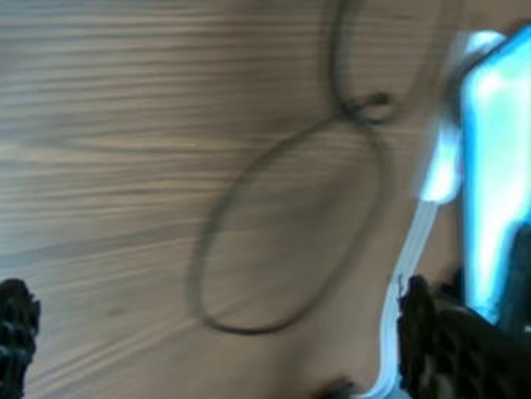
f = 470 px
[request] Left or right: which way must the jaws travel to line up with the phone seen at <505, 86>? Tell me briefly.
[reply] The phone seen at <505, 86>? right.
[request] Is the phone seen at <505, 86> still farther away than 220 mm along the line the tool tip is pointing?
[reply] no
[request] Using the camera on my hand, how far up or down is the phone seen at <505, 86> from where I point? Roughly is fine. Answer in a sentence.
[reply] Move 1 mm up.
